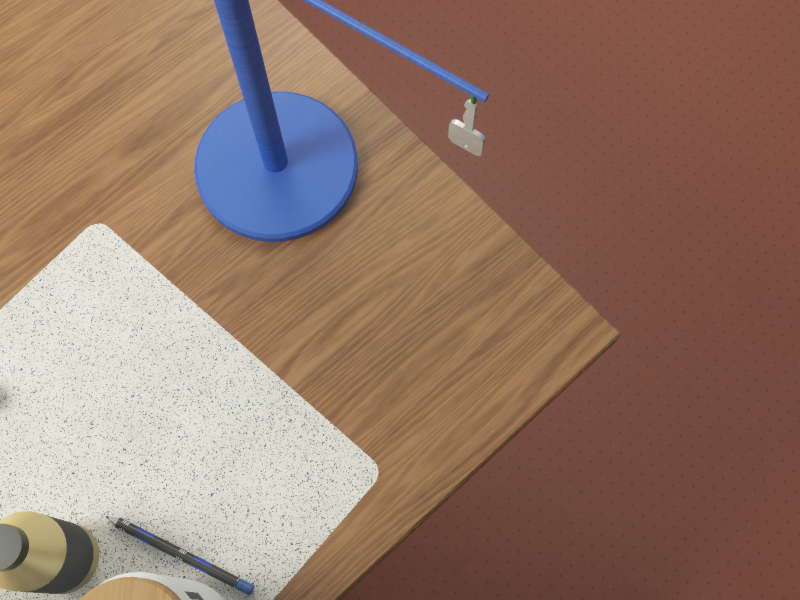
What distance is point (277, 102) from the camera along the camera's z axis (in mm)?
846

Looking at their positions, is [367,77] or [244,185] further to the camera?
[367,77]

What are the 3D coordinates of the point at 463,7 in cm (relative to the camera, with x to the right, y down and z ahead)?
(11.6, -53.6, 171.9)

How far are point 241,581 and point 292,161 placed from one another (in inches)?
14.00

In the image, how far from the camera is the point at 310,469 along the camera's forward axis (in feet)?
2.477

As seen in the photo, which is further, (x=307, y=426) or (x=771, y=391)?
(x=771, y=391)

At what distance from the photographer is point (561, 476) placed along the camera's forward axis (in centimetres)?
144.7

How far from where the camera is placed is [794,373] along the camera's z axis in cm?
149.9

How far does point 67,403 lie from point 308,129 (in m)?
0.312

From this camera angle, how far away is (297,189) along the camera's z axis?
81.9 cm

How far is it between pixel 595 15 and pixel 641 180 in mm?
337

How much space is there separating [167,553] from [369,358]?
221mm

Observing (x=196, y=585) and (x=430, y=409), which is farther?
(x=430, y=409)

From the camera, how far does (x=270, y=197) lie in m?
0.817

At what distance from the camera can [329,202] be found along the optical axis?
2.674ft

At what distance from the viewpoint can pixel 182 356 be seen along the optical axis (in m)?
0.785

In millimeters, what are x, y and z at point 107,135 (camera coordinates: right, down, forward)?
(-265, -149, 852)
